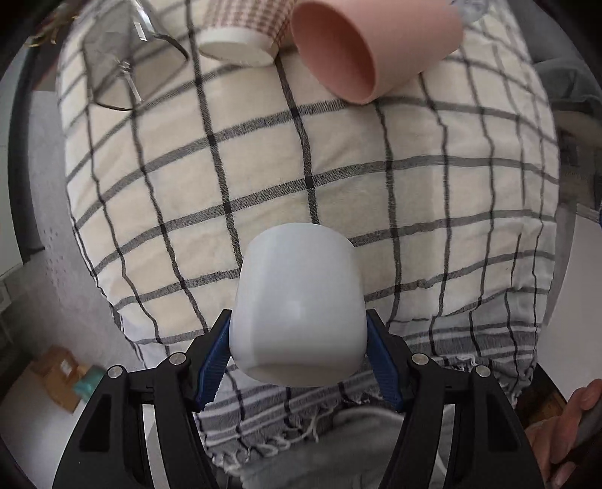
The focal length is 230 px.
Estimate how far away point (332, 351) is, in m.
0.082
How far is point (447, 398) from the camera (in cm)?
5.7
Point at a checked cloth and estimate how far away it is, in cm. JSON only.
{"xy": [437, 179], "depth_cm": 15.0}
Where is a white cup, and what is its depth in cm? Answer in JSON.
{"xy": [297, 323], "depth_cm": 8.2}
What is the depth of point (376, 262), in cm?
17.5
